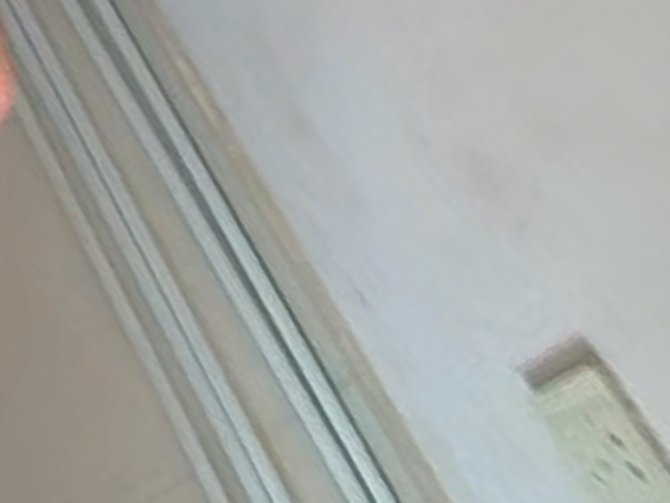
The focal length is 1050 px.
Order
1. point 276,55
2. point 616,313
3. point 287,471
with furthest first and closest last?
point 287,471 → point 276,55 → point 616,313

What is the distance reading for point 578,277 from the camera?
1.608 ft

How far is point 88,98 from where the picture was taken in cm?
92.2

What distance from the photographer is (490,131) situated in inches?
19.87

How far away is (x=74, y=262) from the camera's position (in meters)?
0.887

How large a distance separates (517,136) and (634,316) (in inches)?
3.63

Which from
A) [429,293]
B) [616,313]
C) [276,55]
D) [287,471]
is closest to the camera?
[616,313]

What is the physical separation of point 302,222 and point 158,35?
0.217 meters

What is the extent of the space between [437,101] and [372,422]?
0.406 metres

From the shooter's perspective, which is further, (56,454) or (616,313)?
(56,454)

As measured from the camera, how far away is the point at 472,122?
20.44 inches

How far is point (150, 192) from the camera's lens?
36.00 inches

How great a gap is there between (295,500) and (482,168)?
42.9 cm

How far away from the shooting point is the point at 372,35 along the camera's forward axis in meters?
0.582

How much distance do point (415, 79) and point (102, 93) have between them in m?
0.448

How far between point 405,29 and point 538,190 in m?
0.114

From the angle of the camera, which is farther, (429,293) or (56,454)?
(56,454)

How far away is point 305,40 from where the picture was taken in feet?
2.179

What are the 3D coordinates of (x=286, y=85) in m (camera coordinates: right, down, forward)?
(-0.033, -0.114, 0.720)

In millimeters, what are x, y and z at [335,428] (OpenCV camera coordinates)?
(0, 148, 886)

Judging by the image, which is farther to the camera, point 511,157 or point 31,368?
point 31,368

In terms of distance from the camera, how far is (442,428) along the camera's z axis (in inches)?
29.35

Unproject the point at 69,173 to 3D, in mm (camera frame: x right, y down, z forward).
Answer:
(-233, -69, 907)
